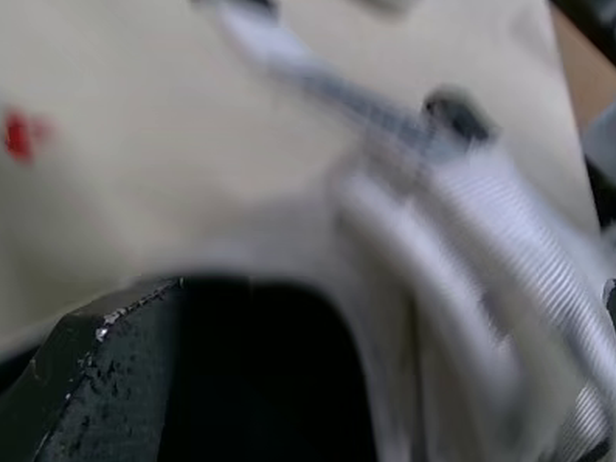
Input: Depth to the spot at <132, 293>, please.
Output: About 8.5 cm.
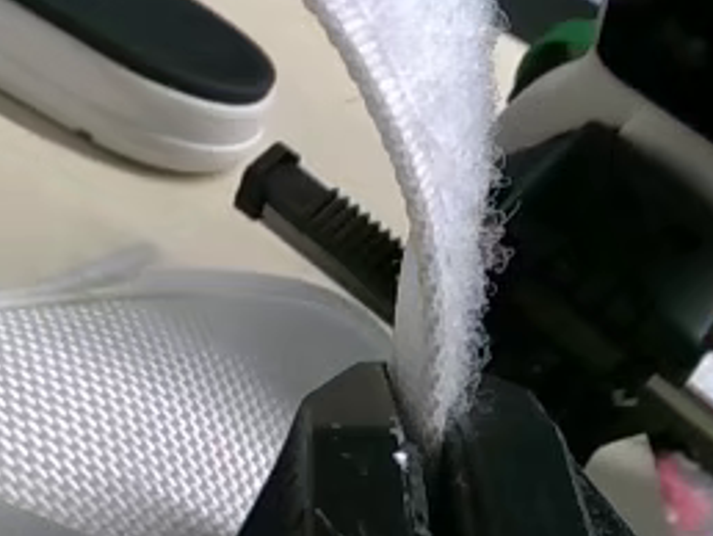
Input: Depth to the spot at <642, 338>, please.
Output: About 14.7 cm.
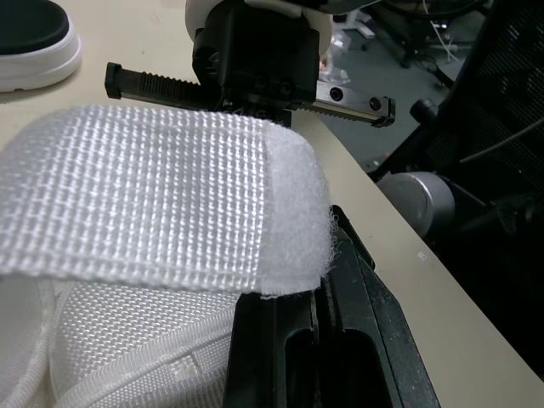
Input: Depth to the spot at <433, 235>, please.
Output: About 35.6 cm.
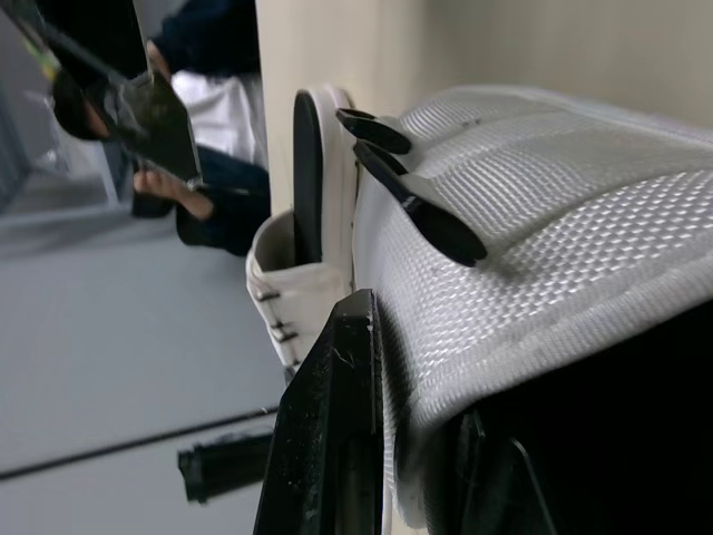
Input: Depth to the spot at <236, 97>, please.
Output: About 99.5 cm.
